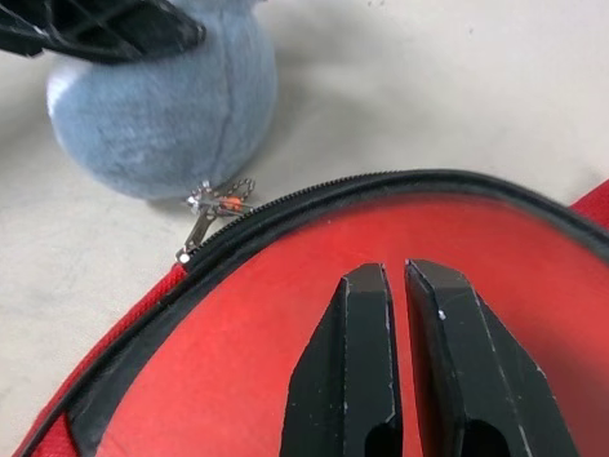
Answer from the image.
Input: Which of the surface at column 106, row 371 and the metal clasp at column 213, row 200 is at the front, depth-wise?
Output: the surface at column 106, row 371
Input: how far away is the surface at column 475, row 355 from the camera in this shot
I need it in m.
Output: 0.067m
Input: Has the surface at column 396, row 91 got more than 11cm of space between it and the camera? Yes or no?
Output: yes
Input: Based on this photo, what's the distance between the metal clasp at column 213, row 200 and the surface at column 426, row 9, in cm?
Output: 15.2cm
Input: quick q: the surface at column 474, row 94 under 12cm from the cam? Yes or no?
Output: no
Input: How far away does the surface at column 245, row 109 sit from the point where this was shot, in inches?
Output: 7.1in
